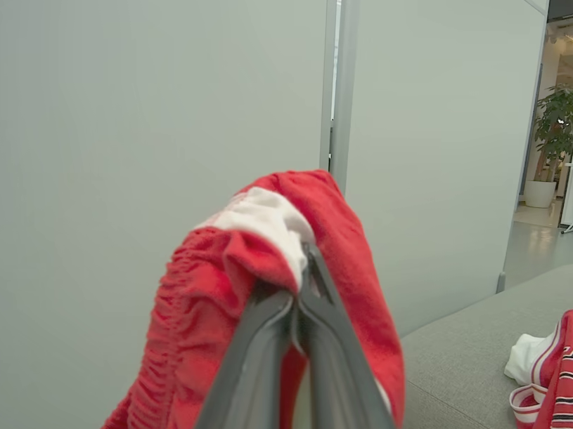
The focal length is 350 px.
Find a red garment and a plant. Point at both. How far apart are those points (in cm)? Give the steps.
Red garment: pixel (225, 257), depth ≈ 8.3 cm
Plant: pixel (559, 106), depth ≈ 392.7 cm
Difference across the image ≈ 356.0 cm
Depth difference = 392.7 − 8.3 = 384.4 cm
Straight-line distance = √(difference across the image² + depth difference²) = √(356.0² + 384.4²) = 523.9 cm
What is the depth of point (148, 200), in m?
0.550
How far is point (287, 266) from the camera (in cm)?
8.0
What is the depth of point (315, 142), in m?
0.732
